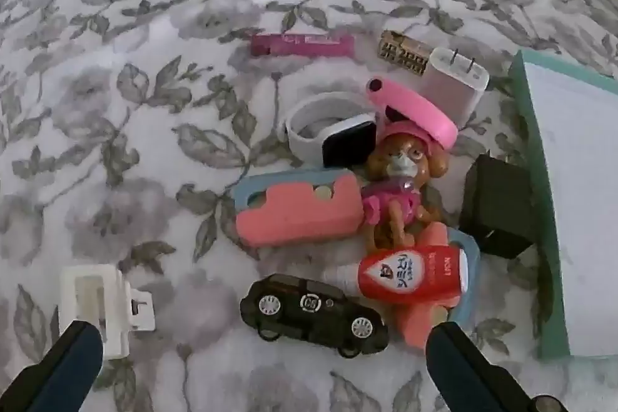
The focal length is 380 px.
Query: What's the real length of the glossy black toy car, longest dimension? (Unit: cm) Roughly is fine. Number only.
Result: 7
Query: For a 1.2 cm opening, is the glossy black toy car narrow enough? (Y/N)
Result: N
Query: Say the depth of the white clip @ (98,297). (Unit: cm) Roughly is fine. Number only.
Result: 19
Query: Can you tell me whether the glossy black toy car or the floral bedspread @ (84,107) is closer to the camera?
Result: glossy black toy car
